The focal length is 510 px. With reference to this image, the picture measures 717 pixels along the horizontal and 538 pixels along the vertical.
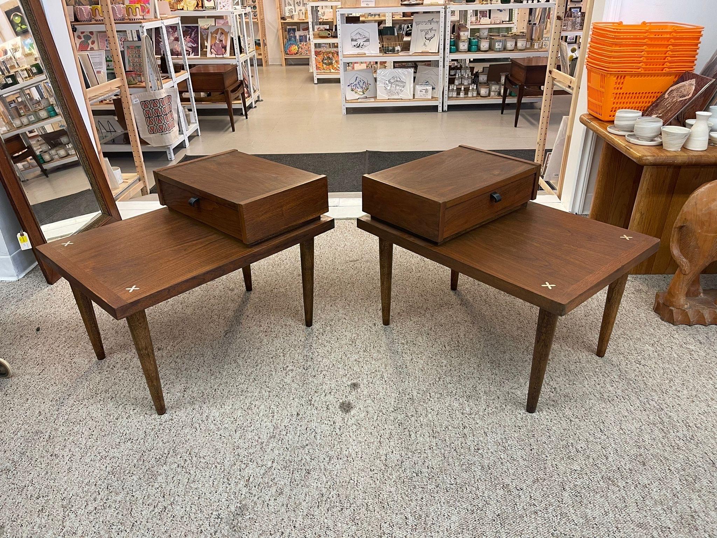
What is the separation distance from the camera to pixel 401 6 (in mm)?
5688

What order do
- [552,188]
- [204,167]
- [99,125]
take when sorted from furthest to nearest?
[99,125]
[552,188]
[204,167]

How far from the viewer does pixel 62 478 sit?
1.53m

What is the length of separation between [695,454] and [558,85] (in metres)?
2.47

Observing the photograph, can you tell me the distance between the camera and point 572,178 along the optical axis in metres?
3.01

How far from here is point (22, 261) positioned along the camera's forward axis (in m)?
2.69

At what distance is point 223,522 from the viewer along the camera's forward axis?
138cm

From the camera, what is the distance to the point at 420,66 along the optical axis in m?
6.27

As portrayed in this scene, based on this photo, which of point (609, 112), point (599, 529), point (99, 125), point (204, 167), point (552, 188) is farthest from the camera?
point (99, 125)

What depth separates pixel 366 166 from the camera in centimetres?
426

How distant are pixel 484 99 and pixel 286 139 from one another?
2.50m

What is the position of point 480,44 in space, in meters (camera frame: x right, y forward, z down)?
(1.41, 5.91, -2.59)

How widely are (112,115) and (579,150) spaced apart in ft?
12.9

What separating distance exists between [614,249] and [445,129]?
4004 millimetres

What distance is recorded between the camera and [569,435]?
162cm

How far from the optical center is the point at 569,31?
510 centimetres

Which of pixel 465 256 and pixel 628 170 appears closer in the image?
pixel 465 256

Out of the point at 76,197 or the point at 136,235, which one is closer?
the point at 136,235

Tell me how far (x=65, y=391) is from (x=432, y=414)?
1337 mm

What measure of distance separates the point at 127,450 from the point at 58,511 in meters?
0.24

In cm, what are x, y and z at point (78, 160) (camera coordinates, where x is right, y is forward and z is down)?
(-152, 278, -59)

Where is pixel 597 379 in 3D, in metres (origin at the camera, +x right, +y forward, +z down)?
(0.87, 1.86, 0.40)
